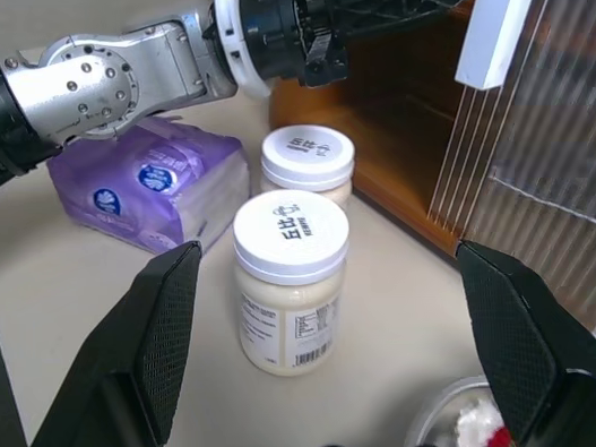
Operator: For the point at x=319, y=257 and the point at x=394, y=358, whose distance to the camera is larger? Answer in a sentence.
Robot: Of the two, the point at x=319, y=257 and the point at x=394, y=358, the farther is the point at x=394, y=358.
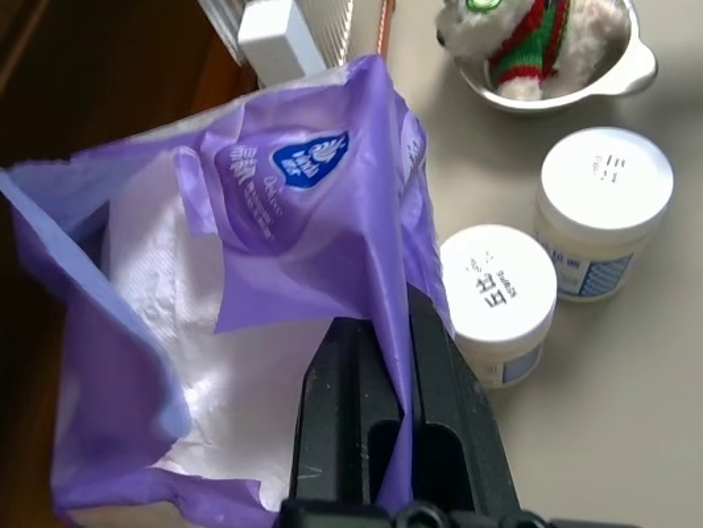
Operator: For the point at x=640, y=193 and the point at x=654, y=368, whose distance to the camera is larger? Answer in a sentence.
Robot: Of the two, the point at x=640, y=193 and the point at x=654, y=368, the farther is the point at x=654, y=368.
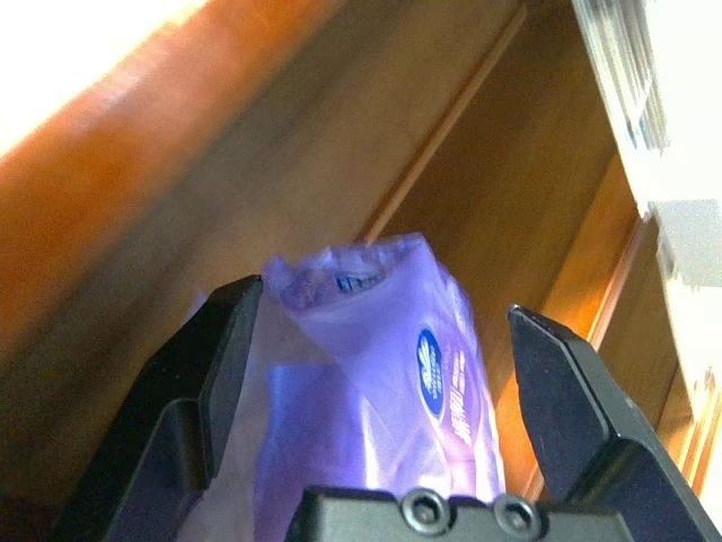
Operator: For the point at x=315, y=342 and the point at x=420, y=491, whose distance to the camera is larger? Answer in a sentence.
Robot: Of the two, the point at x=315, y=342 and the point at x=420, y=491, the farther is the point at x=315, y=342.
